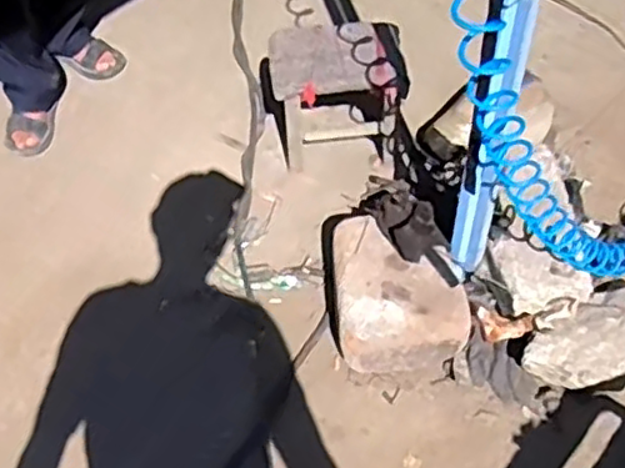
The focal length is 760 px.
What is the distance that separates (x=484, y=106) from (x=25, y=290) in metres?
0.986

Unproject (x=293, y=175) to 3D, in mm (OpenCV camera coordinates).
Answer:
(-42, -128, 1652)

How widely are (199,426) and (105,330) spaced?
0.937ft

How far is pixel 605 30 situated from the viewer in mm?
1791

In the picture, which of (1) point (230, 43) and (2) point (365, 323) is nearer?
(2) point (365, 323)

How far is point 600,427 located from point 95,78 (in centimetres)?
135.6

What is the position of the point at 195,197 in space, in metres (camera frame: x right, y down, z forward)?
(-0.253, -0.079, 1.637)

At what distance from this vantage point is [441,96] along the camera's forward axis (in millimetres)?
1702

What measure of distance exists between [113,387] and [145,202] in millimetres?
433

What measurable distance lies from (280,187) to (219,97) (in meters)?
0.294

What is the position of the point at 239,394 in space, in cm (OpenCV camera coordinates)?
(-13.3, 29.4, 137.5)

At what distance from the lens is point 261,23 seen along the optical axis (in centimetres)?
190.6

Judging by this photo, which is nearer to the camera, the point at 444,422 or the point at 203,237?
the point at 444,422

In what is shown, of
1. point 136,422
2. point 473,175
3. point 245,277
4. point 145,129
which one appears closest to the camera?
point 473,175

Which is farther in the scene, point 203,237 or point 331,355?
point 203,237

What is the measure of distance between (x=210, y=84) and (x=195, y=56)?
10.0 cm

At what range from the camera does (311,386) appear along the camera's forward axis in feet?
4.522

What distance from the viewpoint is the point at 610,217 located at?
4.964ft

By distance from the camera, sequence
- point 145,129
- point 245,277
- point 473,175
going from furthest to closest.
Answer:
point 145,129 → point 245,277 → point 473,175

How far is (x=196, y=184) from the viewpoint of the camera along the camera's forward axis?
1.662m

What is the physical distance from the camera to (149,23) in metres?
1.949

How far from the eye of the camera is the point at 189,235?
158.3 cm

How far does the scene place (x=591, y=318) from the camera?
1323 millimetres
